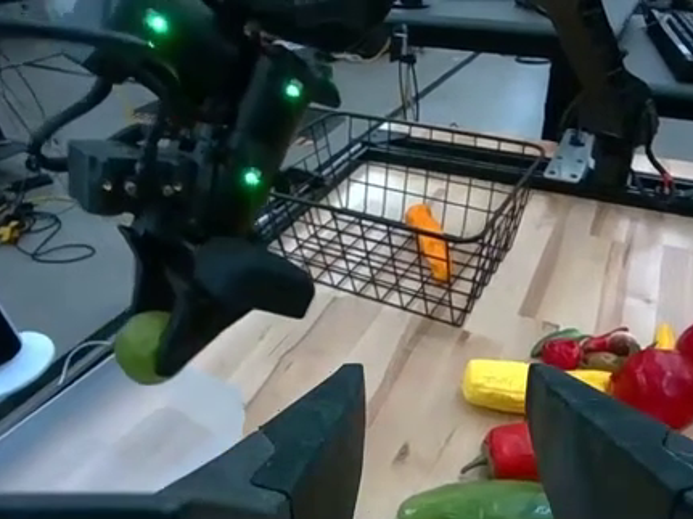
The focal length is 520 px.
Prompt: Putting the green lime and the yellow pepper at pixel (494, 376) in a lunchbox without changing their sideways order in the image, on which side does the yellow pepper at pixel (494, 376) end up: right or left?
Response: right

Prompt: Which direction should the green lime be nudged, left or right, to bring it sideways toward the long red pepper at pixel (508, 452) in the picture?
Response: right

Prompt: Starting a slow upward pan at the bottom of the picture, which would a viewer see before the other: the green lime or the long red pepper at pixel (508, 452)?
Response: the long red pepper

